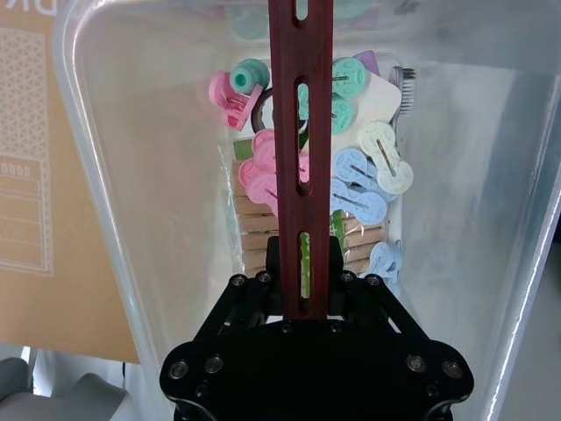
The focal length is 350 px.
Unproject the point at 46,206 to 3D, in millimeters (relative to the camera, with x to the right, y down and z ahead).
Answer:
(-317, -6, 464)

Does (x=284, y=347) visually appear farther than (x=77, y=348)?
No

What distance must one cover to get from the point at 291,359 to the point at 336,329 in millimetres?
20

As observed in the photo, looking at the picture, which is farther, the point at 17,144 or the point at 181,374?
the point at 17,144

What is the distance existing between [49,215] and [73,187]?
5.6 centimetres

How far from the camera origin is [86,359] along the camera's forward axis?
680 millimetres

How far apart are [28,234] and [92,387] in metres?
0.27

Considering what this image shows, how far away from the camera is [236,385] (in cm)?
10.2

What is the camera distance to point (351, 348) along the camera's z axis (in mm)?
113

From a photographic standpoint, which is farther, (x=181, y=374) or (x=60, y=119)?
(x=60, y=119)

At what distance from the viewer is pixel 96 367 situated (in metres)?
0.68

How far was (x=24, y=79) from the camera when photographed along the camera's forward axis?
0.42 metres

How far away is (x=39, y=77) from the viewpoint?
41.7 cm

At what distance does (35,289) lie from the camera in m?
0.50

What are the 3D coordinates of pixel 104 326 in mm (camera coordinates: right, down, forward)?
(-262, 174, 514)

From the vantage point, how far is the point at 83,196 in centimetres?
45.9

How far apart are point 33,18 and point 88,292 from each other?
358mm
